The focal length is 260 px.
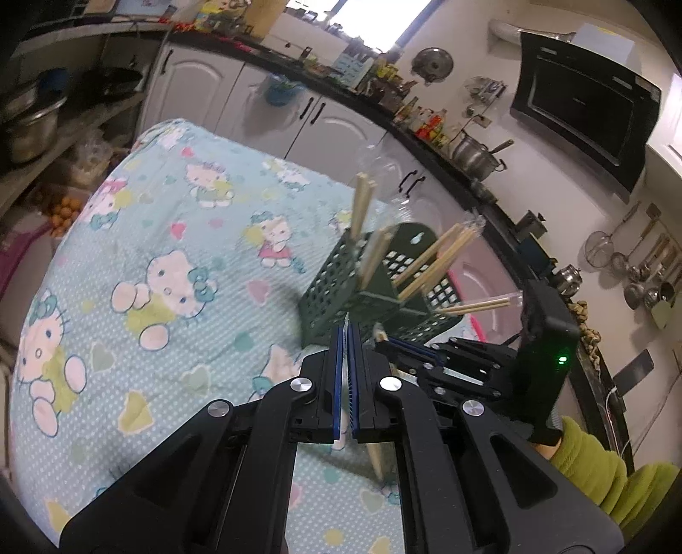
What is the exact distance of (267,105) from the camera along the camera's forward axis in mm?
1033

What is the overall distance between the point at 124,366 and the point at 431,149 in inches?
49.89

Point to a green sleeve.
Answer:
(597, 469)

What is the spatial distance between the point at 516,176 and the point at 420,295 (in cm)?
133.0

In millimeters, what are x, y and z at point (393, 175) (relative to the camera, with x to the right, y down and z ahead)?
(246, -449, 1156)

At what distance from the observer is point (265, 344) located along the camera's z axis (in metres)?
0.262

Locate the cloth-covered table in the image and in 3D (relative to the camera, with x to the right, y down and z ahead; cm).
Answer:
(149, 239), at (-22.8, -3.9, 25.2)

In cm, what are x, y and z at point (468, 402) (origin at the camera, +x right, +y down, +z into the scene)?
(3.8, 3.9, 6.5)

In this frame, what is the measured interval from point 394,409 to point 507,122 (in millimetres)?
1808

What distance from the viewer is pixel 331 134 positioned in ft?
4.014

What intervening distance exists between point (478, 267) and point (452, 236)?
0.508 metres

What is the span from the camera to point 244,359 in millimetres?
237

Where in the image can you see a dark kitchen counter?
[452, 162]

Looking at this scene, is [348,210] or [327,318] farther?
[348,210]

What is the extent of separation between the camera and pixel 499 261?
659mm

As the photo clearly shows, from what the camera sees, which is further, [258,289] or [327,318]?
[258,289]

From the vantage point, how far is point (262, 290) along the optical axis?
12.10 inches

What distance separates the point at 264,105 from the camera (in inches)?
40.45

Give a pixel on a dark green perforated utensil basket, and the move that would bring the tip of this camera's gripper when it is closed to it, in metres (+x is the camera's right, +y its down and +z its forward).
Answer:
(341, 294), offset (0.001, -0.013, 0.119)

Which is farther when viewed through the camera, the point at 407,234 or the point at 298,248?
the point at 298,248

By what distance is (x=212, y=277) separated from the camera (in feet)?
0.906
